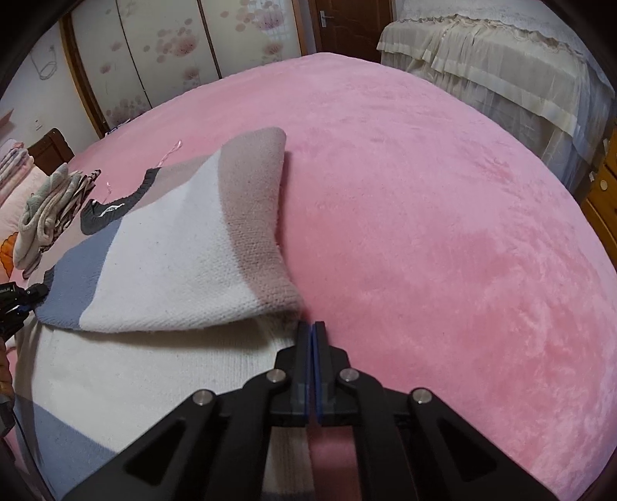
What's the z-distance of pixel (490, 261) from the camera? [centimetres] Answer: 11.5
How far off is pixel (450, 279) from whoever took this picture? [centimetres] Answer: 11.5
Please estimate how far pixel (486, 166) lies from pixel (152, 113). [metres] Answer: 1.444
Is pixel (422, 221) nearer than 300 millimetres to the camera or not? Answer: yes
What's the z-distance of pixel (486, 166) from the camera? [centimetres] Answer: 16.5
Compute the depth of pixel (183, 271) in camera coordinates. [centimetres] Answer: 12.9
